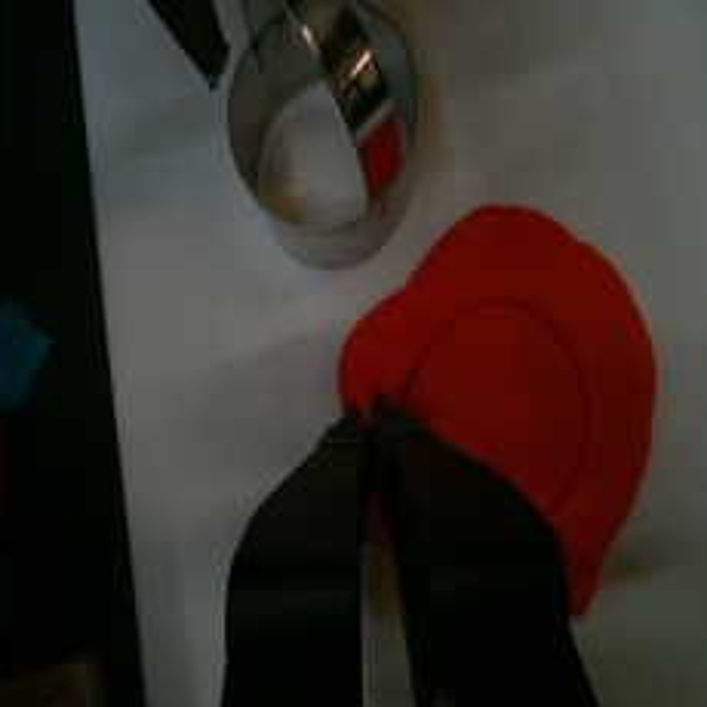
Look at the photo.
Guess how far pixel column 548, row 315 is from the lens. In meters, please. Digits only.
0.153
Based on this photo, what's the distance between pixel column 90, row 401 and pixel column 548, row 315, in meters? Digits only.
0.158
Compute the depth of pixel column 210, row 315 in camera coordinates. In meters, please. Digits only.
0.169
